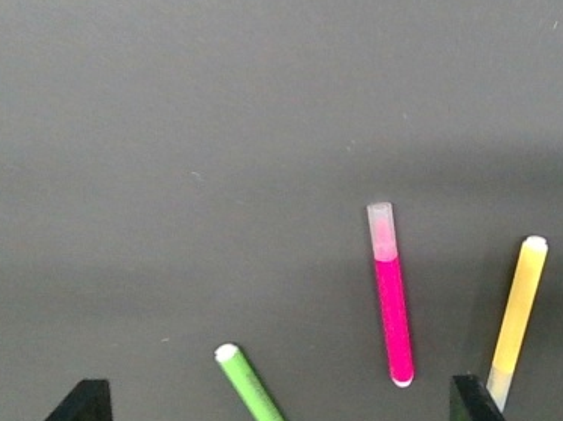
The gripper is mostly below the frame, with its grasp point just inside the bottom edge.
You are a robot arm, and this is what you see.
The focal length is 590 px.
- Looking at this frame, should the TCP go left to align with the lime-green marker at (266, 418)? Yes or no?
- yes
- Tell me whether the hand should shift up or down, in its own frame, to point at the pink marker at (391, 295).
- down
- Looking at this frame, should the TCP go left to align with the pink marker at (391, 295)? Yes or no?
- no
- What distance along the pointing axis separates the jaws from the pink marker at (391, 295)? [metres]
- 0.219 metres
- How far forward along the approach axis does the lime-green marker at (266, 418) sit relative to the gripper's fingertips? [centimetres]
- 23.9 centimetres
